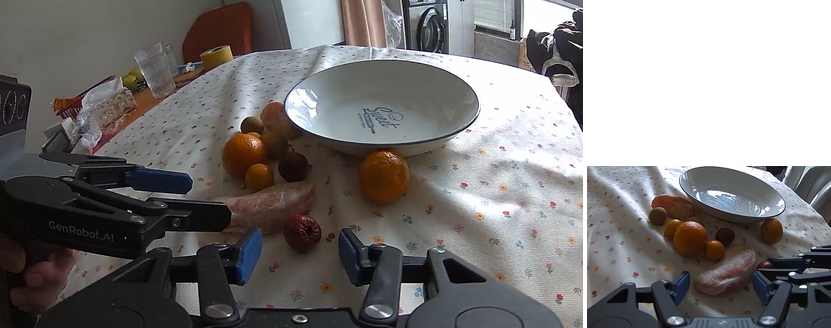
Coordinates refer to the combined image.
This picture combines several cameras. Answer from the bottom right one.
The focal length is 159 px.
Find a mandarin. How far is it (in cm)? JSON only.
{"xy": [771, 231], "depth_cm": 22.6}
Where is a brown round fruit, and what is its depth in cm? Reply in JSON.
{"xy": [657, 216], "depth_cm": 21.1}
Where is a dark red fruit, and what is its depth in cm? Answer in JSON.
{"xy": [724, 236], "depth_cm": 20.8}
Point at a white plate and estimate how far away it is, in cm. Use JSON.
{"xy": [782, 205], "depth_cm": 28.0}
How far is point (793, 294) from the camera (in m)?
0.090
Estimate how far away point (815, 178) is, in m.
1.041
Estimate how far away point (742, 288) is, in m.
0.175
